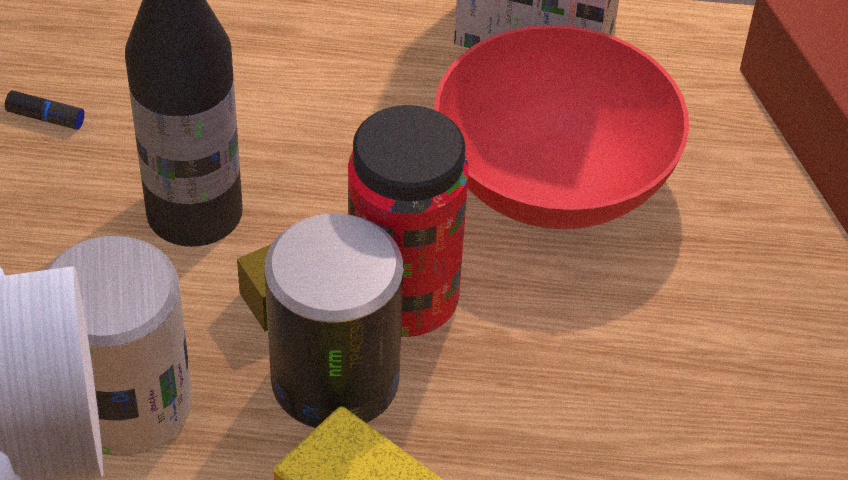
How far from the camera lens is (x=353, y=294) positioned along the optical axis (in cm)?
93.9

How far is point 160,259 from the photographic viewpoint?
3.117 ft

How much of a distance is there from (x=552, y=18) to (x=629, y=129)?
0.298 feet

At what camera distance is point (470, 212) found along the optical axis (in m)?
1.12

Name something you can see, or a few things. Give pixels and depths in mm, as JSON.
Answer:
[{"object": "battery", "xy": [44, 110], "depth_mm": 1151}]

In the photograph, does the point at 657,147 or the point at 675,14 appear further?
the point at 675,14

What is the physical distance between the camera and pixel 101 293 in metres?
0.93

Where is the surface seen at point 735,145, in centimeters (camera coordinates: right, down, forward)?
(20.3, -6.2, 116.7)

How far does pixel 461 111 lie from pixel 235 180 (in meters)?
0.16

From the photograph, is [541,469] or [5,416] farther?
[541,469]

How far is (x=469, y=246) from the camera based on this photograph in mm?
1106

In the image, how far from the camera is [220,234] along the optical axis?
1099 mm

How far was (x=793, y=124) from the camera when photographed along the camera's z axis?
3.788ft

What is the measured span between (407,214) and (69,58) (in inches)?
13.50

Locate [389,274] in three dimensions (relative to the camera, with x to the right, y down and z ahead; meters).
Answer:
(-0.018, 0.018, 0.948)

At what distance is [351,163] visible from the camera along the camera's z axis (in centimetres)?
98.6

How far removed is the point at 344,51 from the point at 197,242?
19.3cm

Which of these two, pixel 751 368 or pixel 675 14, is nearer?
pixel 751 368
